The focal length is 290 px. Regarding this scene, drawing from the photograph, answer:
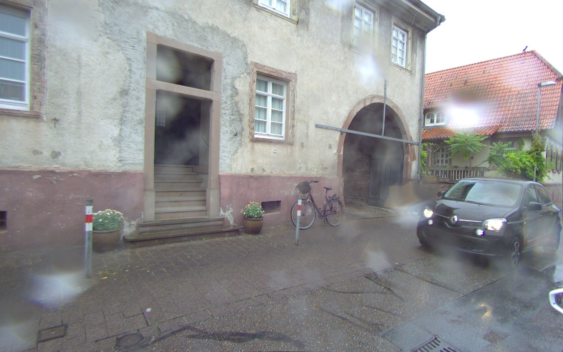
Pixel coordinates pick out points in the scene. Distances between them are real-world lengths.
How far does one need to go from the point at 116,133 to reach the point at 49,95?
1033mm

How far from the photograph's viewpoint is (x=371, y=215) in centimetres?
982

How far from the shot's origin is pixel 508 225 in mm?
5106

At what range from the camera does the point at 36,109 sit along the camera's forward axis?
4.37 meters

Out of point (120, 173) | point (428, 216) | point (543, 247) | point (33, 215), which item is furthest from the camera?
point (543, 247)

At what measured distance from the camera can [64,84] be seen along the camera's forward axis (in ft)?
14.9

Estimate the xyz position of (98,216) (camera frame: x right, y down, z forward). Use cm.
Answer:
(-296, 58, 460)

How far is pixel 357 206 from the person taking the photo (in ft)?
37.1

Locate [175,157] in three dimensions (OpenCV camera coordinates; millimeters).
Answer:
(-2798, -514, 7438)

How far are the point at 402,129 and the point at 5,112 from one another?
34.8 feet

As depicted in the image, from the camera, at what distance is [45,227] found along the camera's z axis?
175 inches

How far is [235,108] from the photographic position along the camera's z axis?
6.39 m

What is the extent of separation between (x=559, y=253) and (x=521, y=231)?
2.05 m

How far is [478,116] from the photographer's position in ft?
61.9

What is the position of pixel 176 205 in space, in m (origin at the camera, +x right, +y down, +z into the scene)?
(-2.25, 0.56, 6.08)

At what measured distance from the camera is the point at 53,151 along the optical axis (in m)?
4.50

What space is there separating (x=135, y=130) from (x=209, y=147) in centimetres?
143

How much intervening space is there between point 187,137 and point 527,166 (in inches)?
675

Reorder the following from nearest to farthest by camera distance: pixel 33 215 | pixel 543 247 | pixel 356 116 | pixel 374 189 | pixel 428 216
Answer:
1. pixel 33 215
2. pixel 428 216
3. pixel 543 247
4. pixel 374 189
5. pixel 356 116

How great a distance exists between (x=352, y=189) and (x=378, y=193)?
1463 millimetres

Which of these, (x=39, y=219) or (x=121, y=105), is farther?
(x=121, y=105)

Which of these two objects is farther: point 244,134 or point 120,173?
point 244,134

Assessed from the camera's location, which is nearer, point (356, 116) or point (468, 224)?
point (468, 224)
